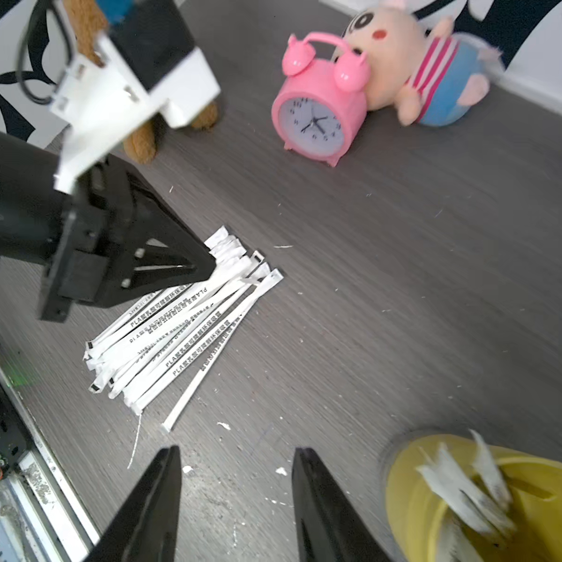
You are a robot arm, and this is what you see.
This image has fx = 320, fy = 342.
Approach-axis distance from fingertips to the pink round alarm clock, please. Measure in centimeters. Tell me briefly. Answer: 35 centimeters from the fingertips.
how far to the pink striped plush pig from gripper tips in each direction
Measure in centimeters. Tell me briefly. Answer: Move 19 centimeters right, 12 centimeters up and 34 centimeters forward.
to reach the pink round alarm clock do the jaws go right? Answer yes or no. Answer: yes
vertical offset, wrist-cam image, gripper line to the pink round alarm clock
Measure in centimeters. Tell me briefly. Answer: 8 centimeters up in the tool frame.
